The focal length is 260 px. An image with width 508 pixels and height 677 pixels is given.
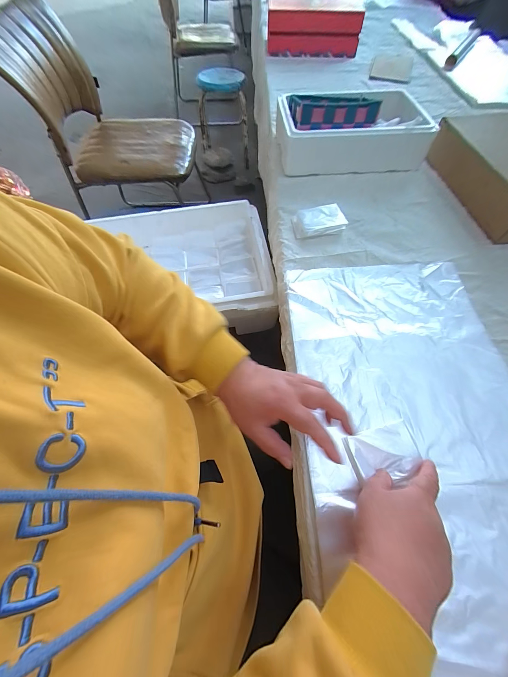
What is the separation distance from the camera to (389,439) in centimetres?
32.9

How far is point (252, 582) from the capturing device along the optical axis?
301 millimetres

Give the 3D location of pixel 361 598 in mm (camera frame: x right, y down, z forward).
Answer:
(79, 191, 192)

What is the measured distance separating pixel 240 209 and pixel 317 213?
23.2cm

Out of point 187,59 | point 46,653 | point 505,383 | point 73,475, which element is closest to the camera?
point 46,653

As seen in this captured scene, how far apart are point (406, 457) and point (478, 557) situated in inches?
4.31

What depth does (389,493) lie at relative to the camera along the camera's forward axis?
0.262 metres

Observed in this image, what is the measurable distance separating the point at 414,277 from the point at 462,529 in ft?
1.172

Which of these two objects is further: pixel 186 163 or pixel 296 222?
pixel 186 163

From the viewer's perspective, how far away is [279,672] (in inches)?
6.95

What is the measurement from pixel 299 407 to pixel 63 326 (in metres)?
0.226

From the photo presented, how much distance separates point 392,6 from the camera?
1042 mm

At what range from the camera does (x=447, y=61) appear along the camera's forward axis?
2.743 feet

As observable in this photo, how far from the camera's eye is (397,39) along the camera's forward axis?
0.953 meters

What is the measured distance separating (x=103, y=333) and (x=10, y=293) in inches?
2.56

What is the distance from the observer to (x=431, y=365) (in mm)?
377

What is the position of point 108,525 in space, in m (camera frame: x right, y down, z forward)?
(-0.091, 0.117, 0.163)

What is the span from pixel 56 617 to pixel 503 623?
0.388 m

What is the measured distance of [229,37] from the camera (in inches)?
55.71

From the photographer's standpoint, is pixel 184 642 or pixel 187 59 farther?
pixel 187 59

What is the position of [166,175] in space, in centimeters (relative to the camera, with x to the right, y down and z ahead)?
(-32.1, -60.0, 96.2)

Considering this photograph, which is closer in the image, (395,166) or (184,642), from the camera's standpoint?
(184,642)

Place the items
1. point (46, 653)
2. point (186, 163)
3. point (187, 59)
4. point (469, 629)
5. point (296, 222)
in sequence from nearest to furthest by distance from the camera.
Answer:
1. point (46, 653)
2. point (469, 629)
3. point (296, 222)
4. point (186, 163)
5. point (187, 59)
